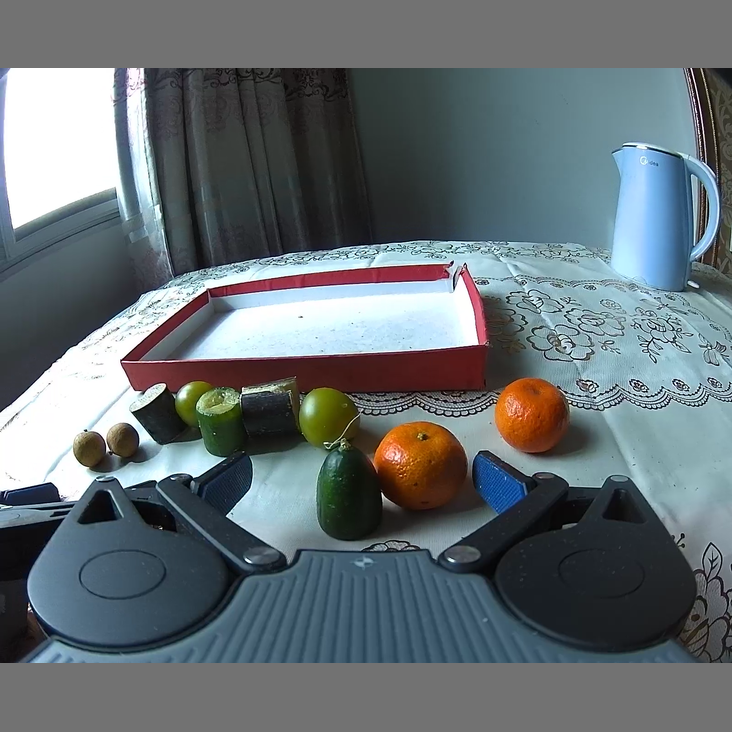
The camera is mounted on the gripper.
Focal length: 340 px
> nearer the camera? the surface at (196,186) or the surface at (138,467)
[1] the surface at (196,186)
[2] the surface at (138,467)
[2]
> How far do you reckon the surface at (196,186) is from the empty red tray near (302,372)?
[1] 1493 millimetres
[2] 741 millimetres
[2]
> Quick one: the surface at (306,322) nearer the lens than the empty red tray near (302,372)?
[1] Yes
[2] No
[2]
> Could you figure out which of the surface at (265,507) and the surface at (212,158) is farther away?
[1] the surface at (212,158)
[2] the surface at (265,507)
[1]
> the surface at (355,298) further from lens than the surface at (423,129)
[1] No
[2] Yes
[1]
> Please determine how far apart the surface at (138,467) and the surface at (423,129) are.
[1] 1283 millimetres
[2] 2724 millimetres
[1]
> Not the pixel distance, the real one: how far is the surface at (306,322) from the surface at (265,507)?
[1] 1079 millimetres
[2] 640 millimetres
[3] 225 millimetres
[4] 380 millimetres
[3]
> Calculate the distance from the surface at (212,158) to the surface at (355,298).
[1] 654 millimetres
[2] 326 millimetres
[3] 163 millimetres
[1]
